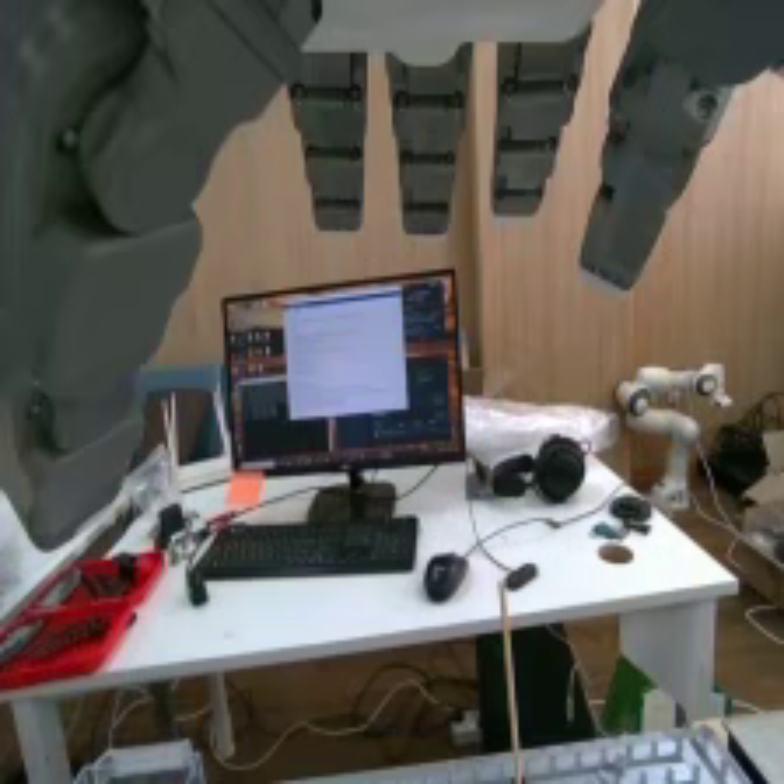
- How far into the scene is the monitor at pixel (351, 379), counting from the camera? No need to be exact. Tell me briefly.
- Close to 1054 millimeters.
- Longest side of the monitor at pixel (351, 379) — how long? No need to be exact. Tell me briefly.
- Roughly 509 millimeters.
